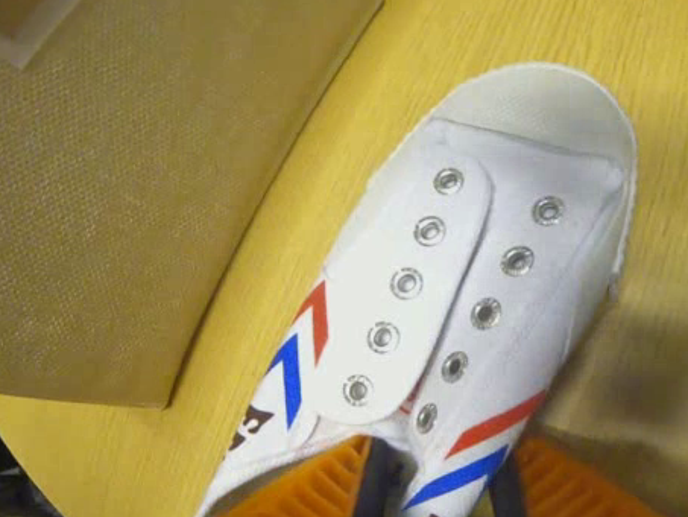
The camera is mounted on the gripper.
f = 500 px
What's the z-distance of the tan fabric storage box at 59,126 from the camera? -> 0.139 m.
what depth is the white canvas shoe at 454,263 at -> 0.124 m.
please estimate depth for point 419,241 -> 0.131 m.
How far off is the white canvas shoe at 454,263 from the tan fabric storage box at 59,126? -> 0.133 m.
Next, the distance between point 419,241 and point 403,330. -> 0.027 m.
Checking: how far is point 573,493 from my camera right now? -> 0.093 m.
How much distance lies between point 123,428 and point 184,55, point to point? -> 0.214 m.
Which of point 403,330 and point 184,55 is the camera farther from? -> Point 184,55.
